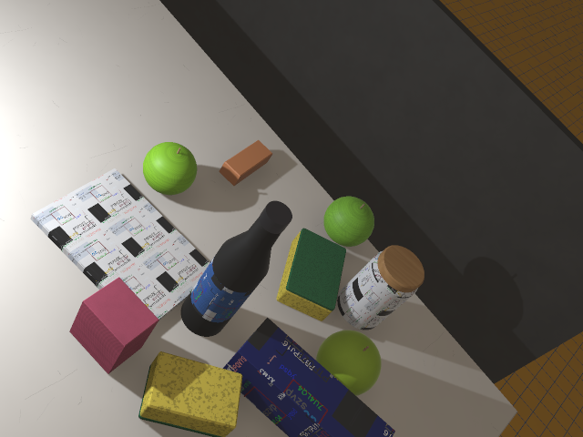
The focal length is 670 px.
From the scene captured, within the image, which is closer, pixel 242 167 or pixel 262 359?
pixel 262 359

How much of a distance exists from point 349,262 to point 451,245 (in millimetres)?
364

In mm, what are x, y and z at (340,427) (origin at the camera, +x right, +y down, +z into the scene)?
(56, 240, 765)

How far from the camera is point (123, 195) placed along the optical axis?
2.902 ft

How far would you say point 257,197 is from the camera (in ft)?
3.297

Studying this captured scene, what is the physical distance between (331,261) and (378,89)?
1.532 ft

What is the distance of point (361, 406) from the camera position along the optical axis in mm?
794

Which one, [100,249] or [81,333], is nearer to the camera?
[81,333]

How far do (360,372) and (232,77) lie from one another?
90.1cm

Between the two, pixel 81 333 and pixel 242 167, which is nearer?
pixel 81 333

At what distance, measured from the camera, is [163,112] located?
1.020 meters

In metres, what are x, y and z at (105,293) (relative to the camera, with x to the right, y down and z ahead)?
(-0.201, 0.081, 0.719)

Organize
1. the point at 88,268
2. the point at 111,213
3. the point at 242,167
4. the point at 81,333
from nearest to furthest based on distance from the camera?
the point at 81,333
the point at 88,268
the point at 111,213
the point at 242,167

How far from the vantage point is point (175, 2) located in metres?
1.557

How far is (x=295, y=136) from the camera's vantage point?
146.2 centimetres

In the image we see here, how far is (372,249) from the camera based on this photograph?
3.441 ft

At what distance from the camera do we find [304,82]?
1389 millimetres

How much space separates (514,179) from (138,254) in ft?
2.209

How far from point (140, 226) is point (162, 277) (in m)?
0.078

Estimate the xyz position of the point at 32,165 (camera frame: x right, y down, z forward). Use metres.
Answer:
(-0.335, -0.069, 0.862)

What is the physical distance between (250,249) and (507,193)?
0.638 m

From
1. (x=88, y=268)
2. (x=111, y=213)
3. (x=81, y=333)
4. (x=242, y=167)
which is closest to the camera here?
(x=81, y=333)

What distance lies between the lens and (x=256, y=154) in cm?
101.9
